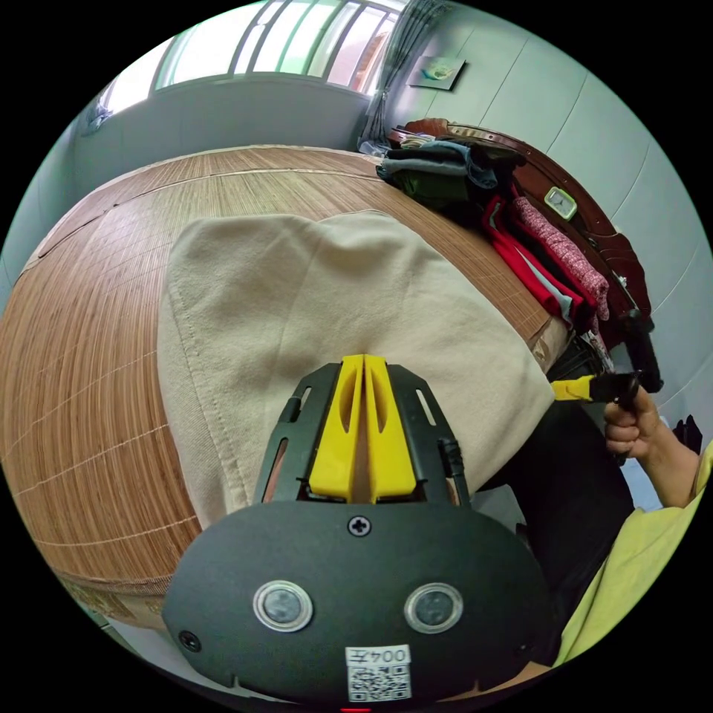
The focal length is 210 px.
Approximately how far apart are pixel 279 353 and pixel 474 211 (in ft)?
3.745

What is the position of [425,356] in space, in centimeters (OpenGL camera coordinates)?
(6.4, 0.7, -19.4)

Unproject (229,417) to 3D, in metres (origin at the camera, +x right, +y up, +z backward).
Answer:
(-0.080, -0.034, -0.113)

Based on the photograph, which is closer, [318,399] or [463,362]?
[318,399]

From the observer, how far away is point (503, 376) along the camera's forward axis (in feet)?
0.614

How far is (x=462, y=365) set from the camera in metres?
0.190

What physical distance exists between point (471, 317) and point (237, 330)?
9.60 inches

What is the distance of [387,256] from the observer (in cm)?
25.7

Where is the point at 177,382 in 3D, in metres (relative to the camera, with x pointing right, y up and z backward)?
(-0.121, -0.012, -0.108)

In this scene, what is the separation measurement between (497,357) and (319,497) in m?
0.221

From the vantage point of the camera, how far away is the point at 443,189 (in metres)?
0.664

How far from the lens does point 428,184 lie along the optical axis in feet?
2.139

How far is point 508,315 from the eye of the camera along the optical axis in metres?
0.413

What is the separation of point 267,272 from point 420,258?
0.208 m

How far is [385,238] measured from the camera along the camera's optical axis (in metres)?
0.272

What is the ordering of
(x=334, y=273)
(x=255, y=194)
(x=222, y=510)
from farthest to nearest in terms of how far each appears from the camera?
(x=255, y=194) → (x=334, y=273) → (x=222, y=510)

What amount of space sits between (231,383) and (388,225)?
12.74 inches

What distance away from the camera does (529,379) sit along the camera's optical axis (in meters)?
0.192

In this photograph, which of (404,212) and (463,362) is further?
(404,212)

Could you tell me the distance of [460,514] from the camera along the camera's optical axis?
4.7 centimetres

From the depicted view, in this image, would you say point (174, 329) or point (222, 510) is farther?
point (174, 329)

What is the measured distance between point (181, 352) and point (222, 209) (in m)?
0.403

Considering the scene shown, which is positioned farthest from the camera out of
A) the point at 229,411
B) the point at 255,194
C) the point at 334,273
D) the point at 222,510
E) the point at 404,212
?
the point at 404,212
